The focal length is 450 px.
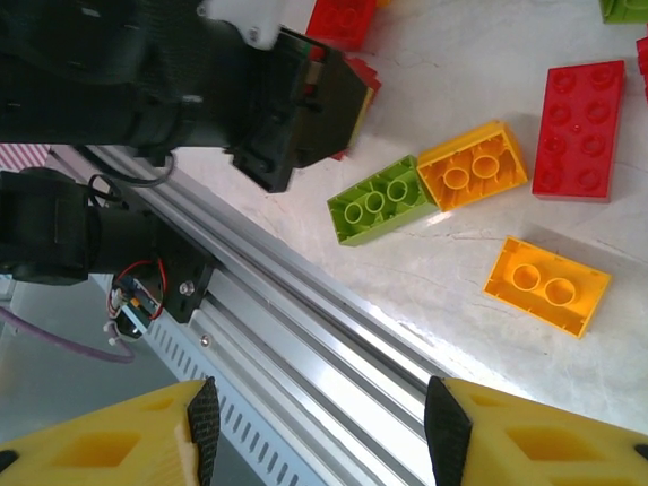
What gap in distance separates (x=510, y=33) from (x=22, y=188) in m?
0.343

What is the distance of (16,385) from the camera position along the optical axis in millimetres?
625

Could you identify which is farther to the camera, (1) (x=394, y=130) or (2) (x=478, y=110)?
(1) (x=394, y=130)

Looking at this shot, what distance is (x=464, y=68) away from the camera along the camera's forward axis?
26.5cm

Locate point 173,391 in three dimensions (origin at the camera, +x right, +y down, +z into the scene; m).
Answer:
(-0.028, 0.028, 0.083)

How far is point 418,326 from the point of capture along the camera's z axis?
27.0 cm

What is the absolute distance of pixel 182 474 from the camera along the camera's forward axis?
0.234 feet

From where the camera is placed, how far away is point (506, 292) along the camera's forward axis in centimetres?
22.1

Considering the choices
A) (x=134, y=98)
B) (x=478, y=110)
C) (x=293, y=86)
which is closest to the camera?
(x=134, y=98)

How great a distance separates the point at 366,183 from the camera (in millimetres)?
275

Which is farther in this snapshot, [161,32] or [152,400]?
[161,32]

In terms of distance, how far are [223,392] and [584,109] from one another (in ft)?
1.045

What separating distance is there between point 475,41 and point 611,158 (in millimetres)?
109

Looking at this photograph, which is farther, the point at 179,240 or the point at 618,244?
the point at 179,240

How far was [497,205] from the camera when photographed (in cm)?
24.7

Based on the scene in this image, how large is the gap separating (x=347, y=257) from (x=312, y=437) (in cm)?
12.8

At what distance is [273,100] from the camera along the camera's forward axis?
191 millimetres

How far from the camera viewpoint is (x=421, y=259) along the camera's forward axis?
0.891 feet

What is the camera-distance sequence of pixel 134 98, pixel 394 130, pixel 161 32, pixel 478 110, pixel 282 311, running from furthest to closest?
pixel 282 311, pixel 394 130, pixel 478 110, pixel 134 98, pixel 161 32

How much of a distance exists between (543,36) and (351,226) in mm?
151

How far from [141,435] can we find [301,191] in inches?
10.85

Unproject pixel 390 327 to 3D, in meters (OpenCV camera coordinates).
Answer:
(0.042, 0.053, 0.281)

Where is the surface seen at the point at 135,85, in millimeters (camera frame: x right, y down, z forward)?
(-65, -54, 150)
